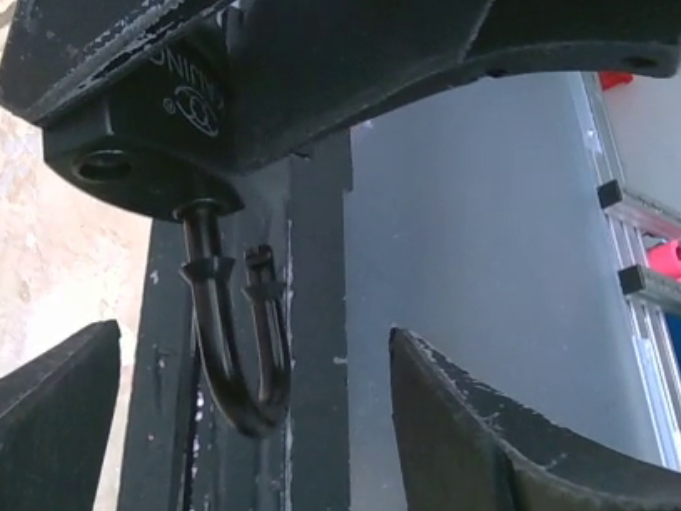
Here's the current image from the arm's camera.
Question: What's the depth to the hanging shackle at 227,343, in centimeters? Just the number.
Answer: 14.2

Question: distance camera point 493,232
Answer in centimeters. Just the number.
Answer: 63.7

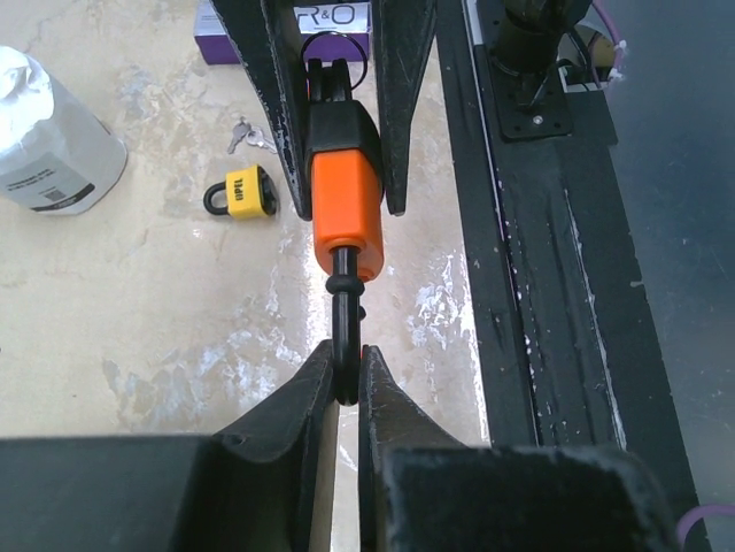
Question: What's the depth to the small yellow padlock at 244,191, in centimeters? Just the number.
Answer: 41.9

Question: distance camera point 659,197
Answer in centimeters. Just the number.
Answer: 41.8

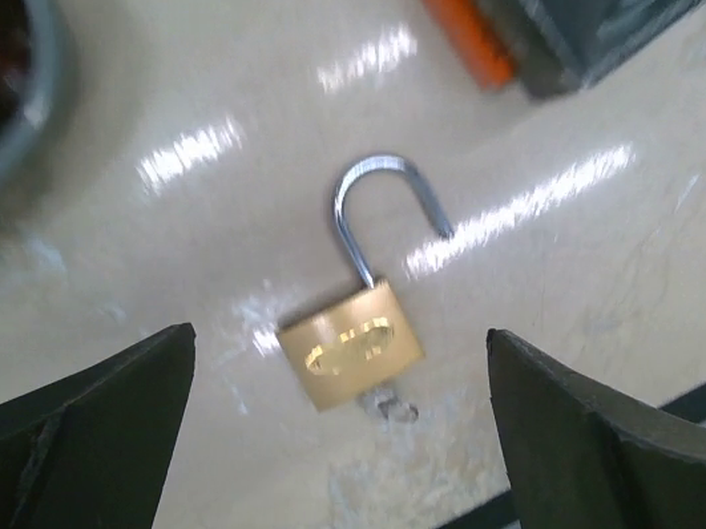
Question: What's the depth to the small key at 386,404, in centimeters? Just the number.
Answer: 30.2

Question: distance camera the brass padlock at 351,342
Answer in centimeters. Just the number.
Answer: 27.5

